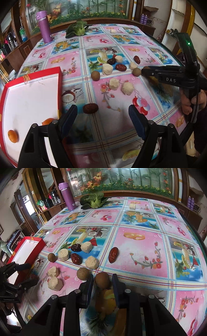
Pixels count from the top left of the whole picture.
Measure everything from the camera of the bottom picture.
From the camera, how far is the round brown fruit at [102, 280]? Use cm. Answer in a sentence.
The distance between the lens and the round brown fruit at [102, 280] is 10.9 centimeters.
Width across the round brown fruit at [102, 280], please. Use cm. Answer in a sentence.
A grasp on the round brown fruit at [102, 280] requires a jaw opening of about 2.1 centimeters.
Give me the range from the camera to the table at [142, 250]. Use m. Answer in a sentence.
The camera is separated from the table at [142, 250] by 0.149 meters.
